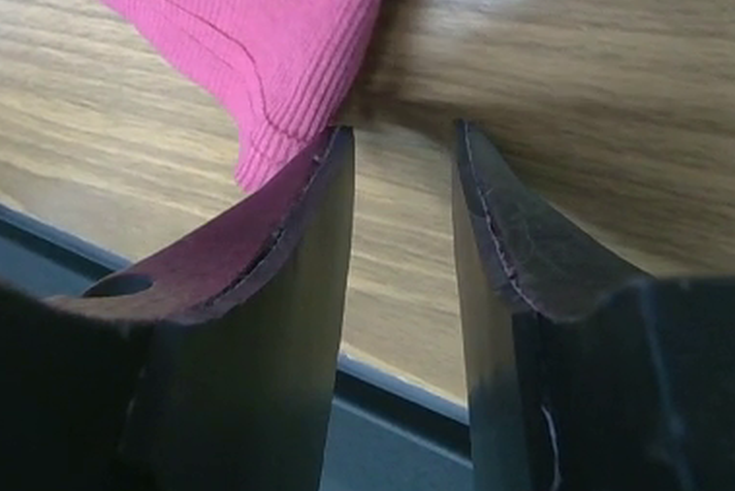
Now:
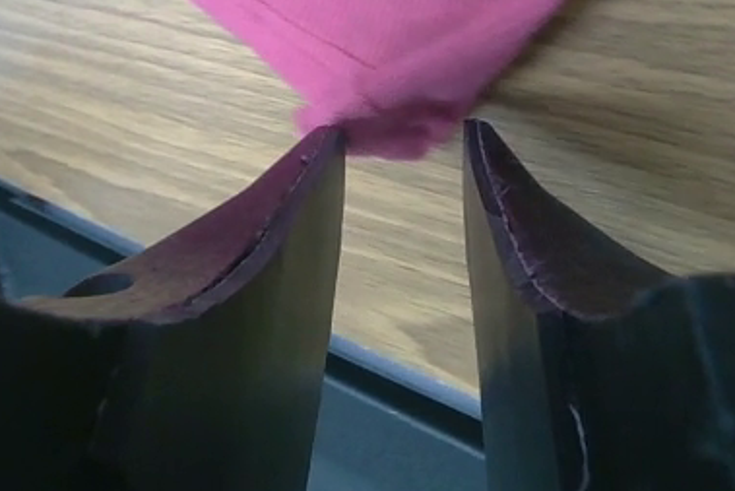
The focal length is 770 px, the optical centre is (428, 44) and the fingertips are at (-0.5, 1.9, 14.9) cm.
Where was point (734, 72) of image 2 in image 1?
[568, 19]
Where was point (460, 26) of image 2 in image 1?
out of view
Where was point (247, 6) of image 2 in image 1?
out of view
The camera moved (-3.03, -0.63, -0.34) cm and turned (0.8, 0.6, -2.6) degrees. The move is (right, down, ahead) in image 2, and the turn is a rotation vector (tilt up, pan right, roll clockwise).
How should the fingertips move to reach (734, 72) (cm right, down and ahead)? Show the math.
In image 1: (568, 19)
Lens distortion: small
With the camera's turn undone = (568, 19) rotated by (-0.8, -0.6, 2.6) degrees = (560, 36)
Disparity in x = 560 - 734 = -174 px
Pixels from centre = 560 - 428 = 132 px
Depth = (focal length * move right - pixels from centre * move ahead) / disparity = (770 * (-3.03) - 132 * (-0.34)) / (-174) = (-2333.1 - (-44.88)) / (-174) = -2288.22 / (-174) = 13.2 cm
Right of the camera = (x - centre x) * depth / focal length = (734 - 428) * 13.2 / 770 = 5.2 cm
Down from the camera = (y - centre y) * depth / focal length = (72 - 44) * 13.2 / 770 = 0.5 cm
From the fingertips = (right, down, depth) - fingertips = (5.2, 0.5, 13.2) - (-0.5, 1.9, 14.9) = (5.7, -1.4, -1.7) cm
If I closed now, would that point be between the fingertips? no
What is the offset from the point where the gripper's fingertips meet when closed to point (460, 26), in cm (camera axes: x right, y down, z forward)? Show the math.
In image 1: out of view, so can't triangulate
Depth ≈ 15.2 cm
Right of the camera = (x - centre x) * depth / focal length = (460 - 428) * 15.2 / 770 = 0.6 cm
Down from the camera = (y - centre y) * depth / focal length = (26 - 44) * 15.2 / 770 = -0.4 cm
From the fingertips = (right, down, depth) - fingertips = (0.6, -0.4, 15.2) - (-0.5, 1.9, 14.9) = (1.1, -2.3, 0.3) cm
If I closed now, would that point be between the fingertips? no
